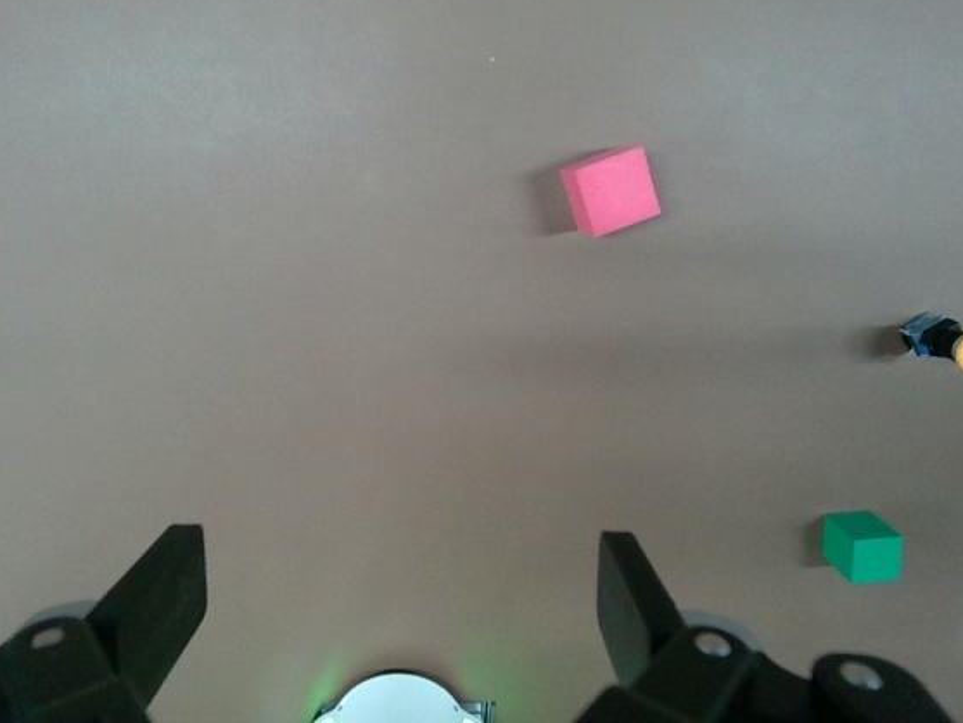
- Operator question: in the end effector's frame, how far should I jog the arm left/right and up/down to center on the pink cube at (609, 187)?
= 0.146 meters to the right, then 0.133 meters up
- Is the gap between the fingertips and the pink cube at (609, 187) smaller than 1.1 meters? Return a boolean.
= True
